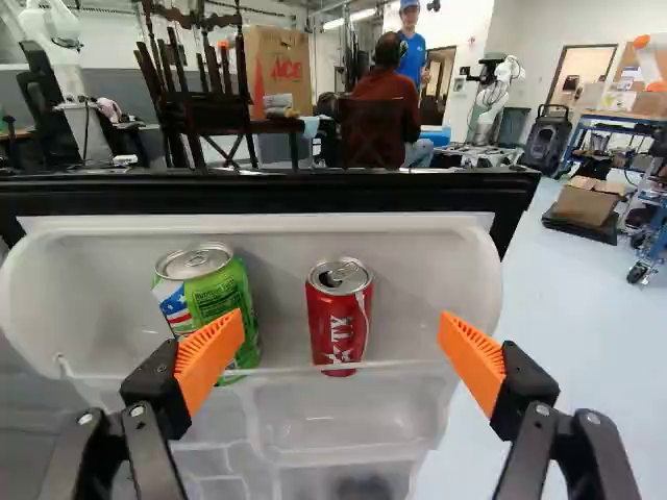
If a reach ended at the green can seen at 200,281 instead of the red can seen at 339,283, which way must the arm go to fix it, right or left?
Right
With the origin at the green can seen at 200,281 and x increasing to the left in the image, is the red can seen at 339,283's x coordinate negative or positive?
Negative
